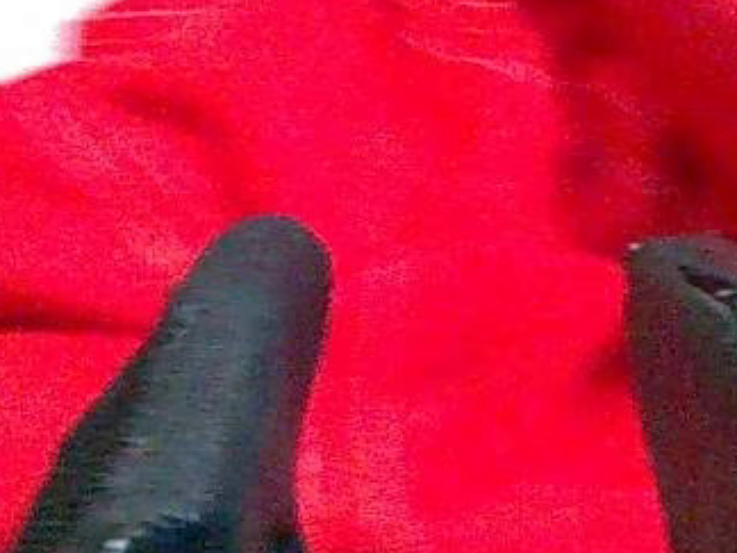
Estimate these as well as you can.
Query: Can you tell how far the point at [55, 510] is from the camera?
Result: 0.063 m
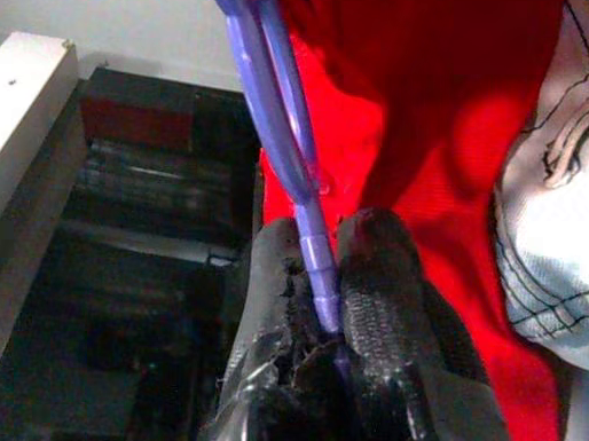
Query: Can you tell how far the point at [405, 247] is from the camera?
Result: 0.074 m
